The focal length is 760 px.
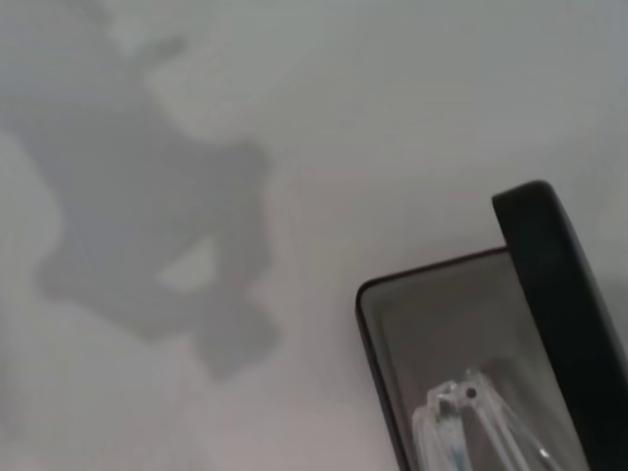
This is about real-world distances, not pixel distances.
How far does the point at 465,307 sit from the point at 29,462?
0.159 m

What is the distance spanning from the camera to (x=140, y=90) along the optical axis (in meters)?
0.315

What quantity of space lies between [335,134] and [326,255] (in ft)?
0.172

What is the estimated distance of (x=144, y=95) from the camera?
314mm

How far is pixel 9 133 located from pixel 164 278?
0.088 m

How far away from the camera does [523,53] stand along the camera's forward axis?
32.5cm

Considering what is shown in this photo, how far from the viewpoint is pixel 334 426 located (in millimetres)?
265

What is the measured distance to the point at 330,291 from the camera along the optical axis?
28.4 cm

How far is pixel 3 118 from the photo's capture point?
30.8cm

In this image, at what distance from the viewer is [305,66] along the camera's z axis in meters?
0.320

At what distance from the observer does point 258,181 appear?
300 millimetres

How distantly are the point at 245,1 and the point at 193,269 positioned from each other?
123mm

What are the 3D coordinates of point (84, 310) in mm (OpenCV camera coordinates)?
(-83, 27, 279)

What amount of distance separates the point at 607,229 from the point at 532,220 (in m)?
0.097

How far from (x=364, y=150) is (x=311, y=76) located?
40 mm

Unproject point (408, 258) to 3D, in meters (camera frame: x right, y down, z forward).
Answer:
(0.036, 0.009, 0.289)

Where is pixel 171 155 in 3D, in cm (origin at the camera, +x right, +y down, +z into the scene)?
(-5.6, -3.1, 30.3)

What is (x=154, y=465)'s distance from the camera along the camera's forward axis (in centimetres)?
26.0
